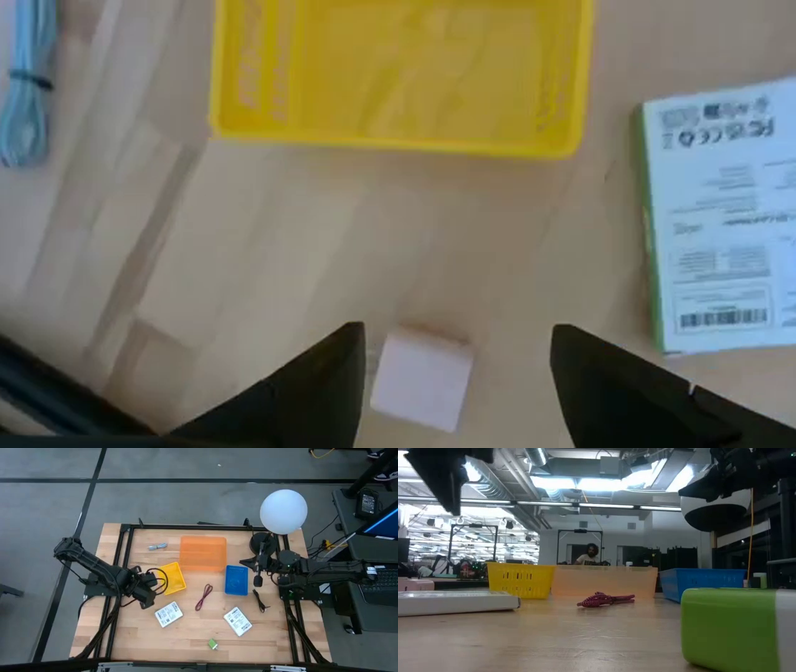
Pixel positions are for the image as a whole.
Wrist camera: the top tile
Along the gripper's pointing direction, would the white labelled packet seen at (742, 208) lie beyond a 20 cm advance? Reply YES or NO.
NO.
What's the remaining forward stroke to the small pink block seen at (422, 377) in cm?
9.6 cm.
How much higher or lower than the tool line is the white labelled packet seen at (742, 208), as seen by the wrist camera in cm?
Up by 0.8 cm.
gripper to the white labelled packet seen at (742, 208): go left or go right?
Right.
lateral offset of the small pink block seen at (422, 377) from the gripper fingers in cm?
Left by 0.1 cm.
